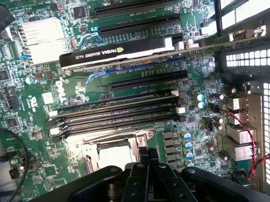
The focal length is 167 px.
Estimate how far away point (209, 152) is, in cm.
21.6
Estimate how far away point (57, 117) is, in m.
0.19
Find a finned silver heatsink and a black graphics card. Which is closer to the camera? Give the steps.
Finned silver heatsink: at (42, 36), depth ≈ 17.9 cm
Black graphics card: at (118, 52), depth ≈ 12.3 cm
Depths: 12.3 < 17.9
Answer: black graphics card
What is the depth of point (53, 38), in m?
0.18
